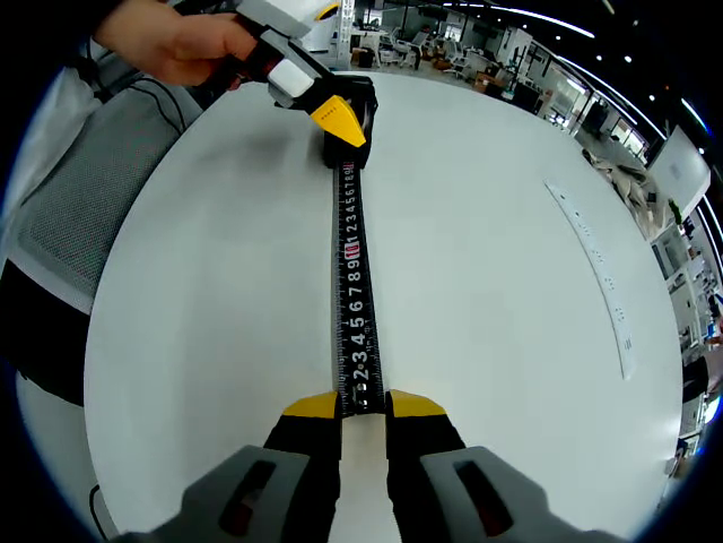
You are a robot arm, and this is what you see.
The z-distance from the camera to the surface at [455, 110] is thirty-five centimetres.
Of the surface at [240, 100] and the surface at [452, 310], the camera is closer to the surface at [452, 310].
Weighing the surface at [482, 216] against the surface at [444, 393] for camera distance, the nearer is the surface at [444, 393].
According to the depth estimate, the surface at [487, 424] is twelve centimetres from the camera.
